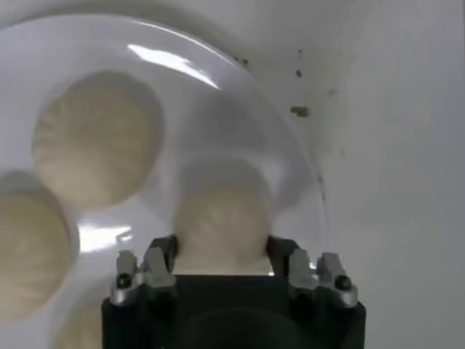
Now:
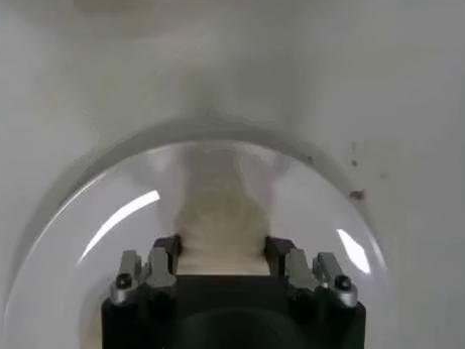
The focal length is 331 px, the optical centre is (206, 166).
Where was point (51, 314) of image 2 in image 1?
out of view
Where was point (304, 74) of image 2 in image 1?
out of view
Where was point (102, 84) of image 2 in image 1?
out of view
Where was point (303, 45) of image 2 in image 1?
out of view
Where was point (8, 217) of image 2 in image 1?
out of view
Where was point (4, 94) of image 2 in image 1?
out of view
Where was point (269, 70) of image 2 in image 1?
out of view
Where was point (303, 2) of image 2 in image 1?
out of view
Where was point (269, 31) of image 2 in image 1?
out of view
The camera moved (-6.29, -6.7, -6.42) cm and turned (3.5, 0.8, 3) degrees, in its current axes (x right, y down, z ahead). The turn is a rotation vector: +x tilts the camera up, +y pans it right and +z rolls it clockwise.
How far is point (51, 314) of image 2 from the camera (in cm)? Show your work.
Same point in image 1: out of view, so can't triangulate
Depth: about 28.2 cm
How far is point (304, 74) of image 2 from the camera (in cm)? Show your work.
Same point in image 1: out of view, so can't triangulate
Depth: about 32.7 cm
